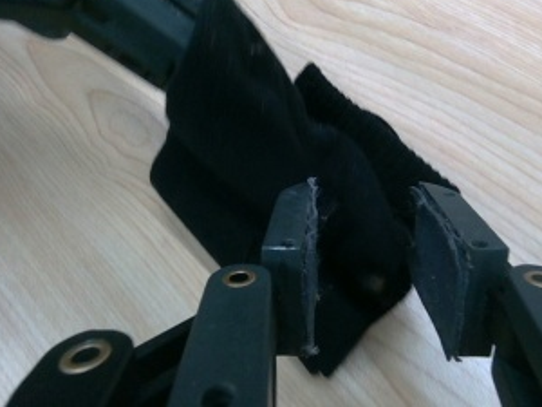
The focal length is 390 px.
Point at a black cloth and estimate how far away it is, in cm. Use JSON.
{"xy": [264, 131], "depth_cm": 9.5}
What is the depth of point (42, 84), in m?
0.190
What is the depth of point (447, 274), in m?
0.075
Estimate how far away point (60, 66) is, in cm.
19.4
